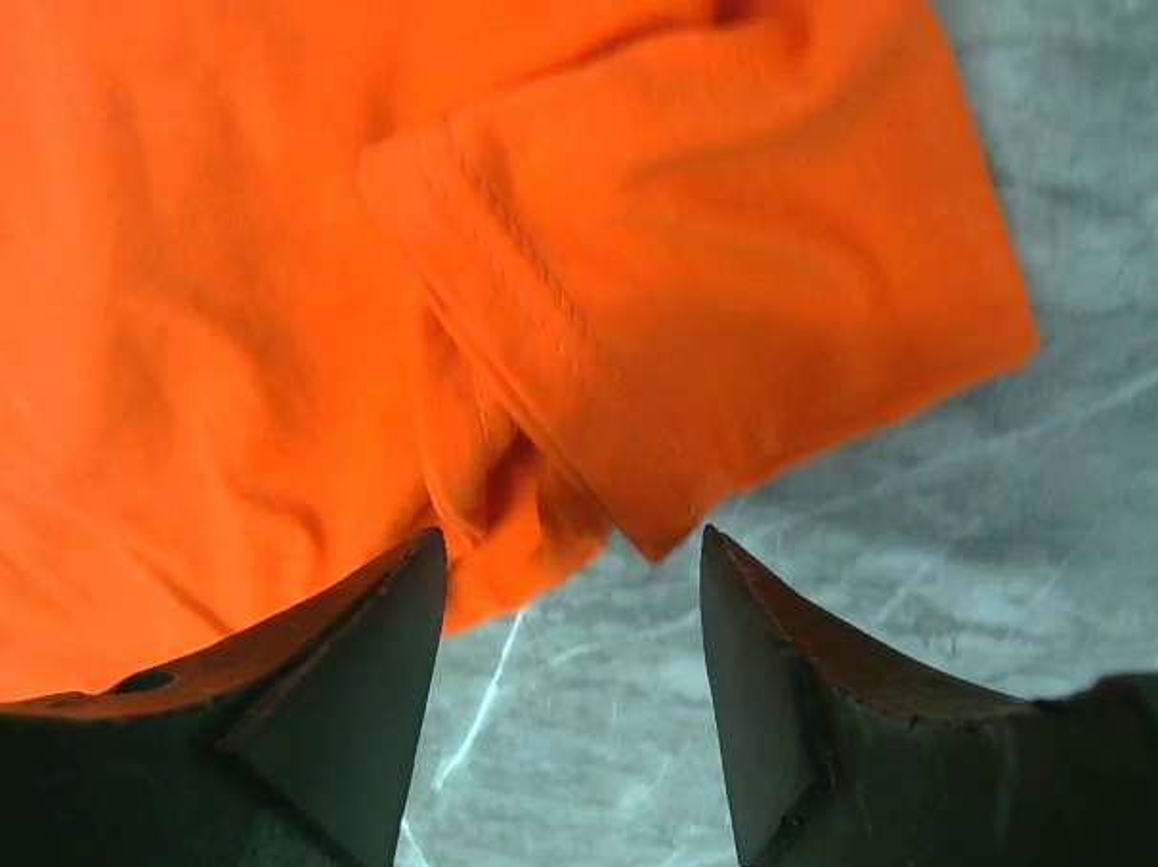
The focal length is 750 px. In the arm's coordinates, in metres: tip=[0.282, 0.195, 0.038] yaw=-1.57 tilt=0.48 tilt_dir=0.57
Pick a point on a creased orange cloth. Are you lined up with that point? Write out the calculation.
Creased orange cloth: pixel (341, 275)
Spot straight below the gripper: (579, 529)
Offset right in the picture: about -0.052 m
Offset up in the picture: about 0.047 m
Picture right, in the arm's axes = (cos(yaw), sin(yaw)) = (cos(-1.57), sin(-1.57)) = (0.001, -1.000)
Picture up, in the arm's axes = (-sin(yaw), cos(yaw)) = (1.000, 0.001)
Move = offset right * picture right + offset up * picture up = -0.052 * (0.001, -1.000) + 0.047 * (1.000, 0.001) = (0.047, 0.052) m
Target = tip + move = (0.282, 0.195) + (0.047, 0.052) = (0.329, 0.247) m
Distance to move = sqrt(0.047^2 + 0.052^2) = 0.070 m
Lined up (within 0.02 m)? 0.070 >= 0.02, so no
